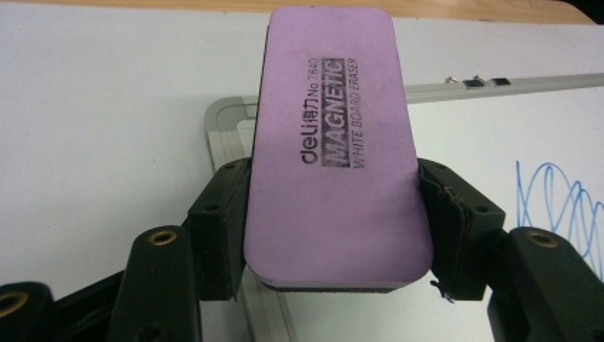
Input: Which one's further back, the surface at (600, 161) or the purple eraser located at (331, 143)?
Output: the surface at (600, 161)
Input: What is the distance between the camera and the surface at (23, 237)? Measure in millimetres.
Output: 134 millimetres
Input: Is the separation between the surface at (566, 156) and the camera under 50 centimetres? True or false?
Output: true
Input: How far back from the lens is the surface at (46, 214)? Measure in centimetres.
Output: 14 centimetres
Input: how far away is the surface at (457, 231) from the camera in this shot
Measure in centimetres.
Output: 7 centimetres
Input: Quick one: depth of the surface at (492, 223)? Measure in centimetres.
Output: 7 centimetres
